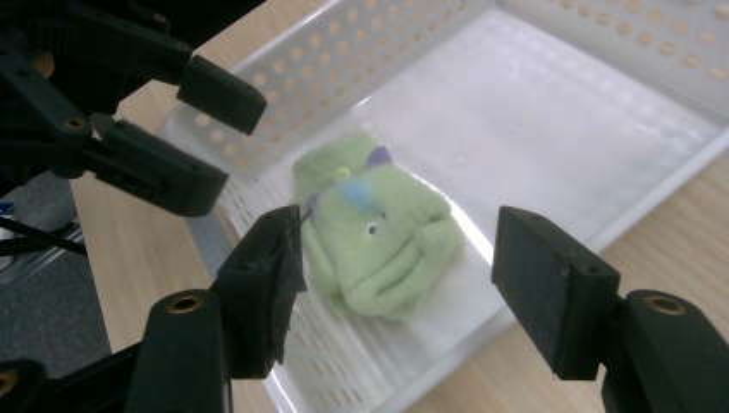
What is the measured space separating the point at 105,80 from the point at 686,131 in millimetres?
317

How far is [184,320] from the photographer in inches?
2.44

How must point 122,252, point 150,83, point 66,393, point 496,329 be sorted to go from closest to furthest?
1. point 66,393
2. point 496,329
3. point 122,252
4. point 150,83

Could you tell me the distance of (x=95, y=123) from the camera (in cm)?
12.5

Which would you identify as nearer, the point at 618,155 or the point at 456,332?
the point at 456,332

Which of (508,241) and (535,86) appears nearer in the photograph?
(508,241)

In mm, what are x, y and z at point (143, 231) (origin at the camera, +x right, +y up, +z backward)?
(-179, -20, -303)

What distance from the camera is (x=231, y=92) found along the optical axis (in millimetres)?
188

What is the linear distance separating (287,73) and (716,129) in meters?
0.264

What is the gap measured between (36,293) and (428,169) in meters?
1.455

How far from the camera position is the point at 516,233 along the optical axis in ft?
0.300

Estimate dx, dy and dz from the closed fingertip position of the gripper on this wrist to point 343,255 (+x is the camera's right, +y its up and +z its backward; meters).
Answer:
(-0.020, -0.019, -0.082)

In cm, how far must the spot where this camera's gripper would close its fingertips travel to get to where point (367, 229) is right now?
9.1

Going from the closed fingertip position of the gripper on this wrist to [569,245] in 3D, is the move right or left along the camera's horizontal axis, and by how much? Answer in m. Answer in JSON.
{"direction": "right", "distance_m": 0.034}

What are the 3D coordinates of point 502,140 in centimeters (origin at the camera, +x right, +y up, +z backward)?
(9.4, 4.5, -25.2)

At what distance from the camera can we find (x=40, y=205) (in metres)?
1.341

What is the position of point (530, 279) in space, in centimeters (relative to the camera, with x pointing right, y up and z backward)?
(3.8, -1.7, -8.5)

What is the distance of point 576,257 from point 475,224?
161 millimetres

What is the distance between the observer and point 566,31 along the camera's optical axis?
27.2 cm

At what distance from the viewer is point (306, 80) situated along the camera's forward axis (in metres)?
0.263

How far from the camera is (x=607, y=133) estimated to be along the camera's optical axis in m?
0.235

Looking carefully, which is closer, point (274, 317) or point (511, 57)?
point (274, 317)

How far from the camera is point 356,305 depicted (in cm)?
18.2

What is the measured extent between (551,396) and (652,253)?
0.094m

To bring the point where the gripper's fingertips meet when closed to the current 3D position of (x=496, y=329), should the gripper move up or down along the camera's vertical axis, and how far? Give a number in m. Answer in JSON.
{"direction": "down", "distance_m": 0.036}

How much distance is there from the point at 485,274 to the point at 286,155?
0.567 feet

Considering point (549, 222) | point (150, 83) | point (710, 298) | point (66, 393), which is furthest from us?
point (150, 83)
